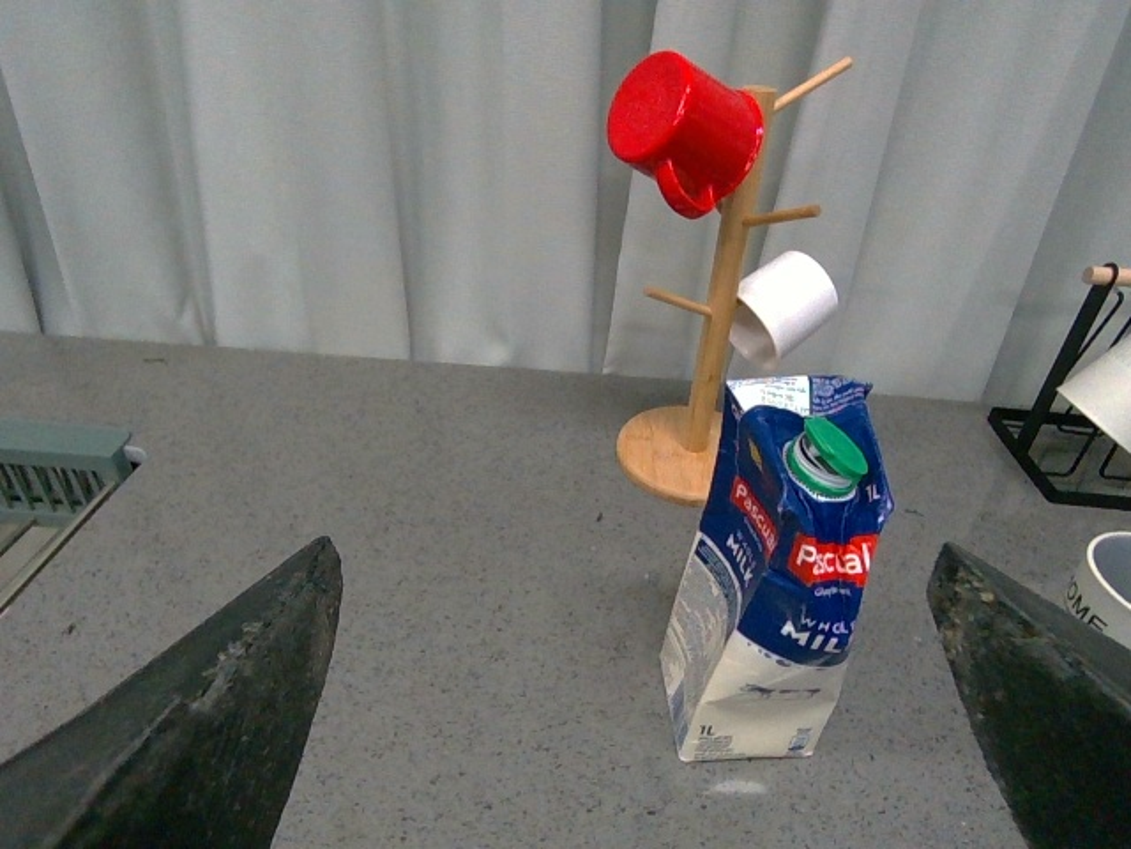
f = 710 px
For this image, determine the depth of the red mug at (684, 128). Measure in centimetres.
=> Looks like 39 cm.
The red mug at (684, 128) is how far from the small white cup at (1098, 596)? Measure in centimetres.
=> They're about 33 cm apart.
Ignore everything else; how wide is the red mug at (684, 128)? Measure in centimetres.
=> I'd say 9 cm.
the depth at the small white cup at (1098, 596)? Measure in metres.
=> That's 0.36 m.
